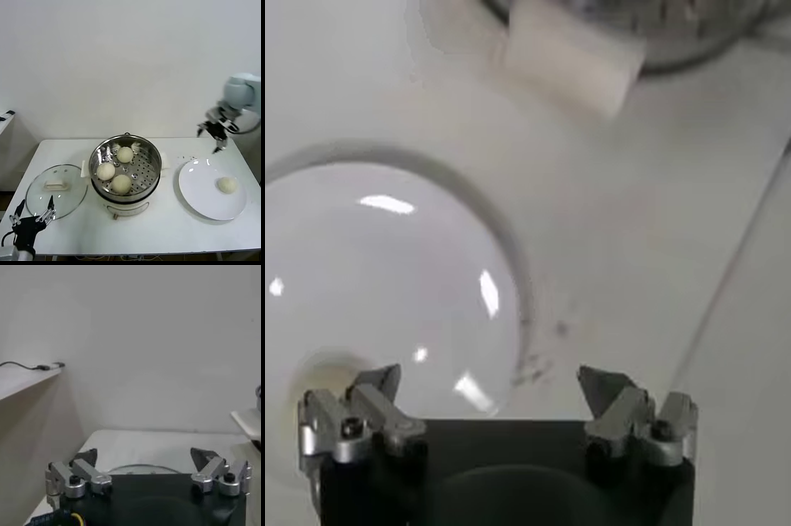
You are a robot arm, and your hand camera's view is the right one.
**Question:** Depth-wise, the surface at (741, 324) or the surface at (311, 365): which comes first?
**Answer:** The surface at (311, 365).

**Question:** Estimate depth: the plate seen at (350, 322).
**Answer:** About 437 mm.

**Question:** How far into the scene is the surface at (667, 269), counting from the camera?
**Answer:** About 527 mm.

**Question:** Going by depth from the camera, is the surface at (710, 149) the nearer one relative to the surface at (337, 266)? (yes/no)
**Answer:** No.

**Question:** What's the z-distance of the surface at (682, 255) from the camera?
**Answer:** About 531 mm.

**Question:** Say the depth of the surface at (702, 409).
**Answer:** About 555 mm.

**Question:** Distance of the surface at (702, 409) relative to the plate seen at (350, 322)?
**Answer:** About 398 mm.

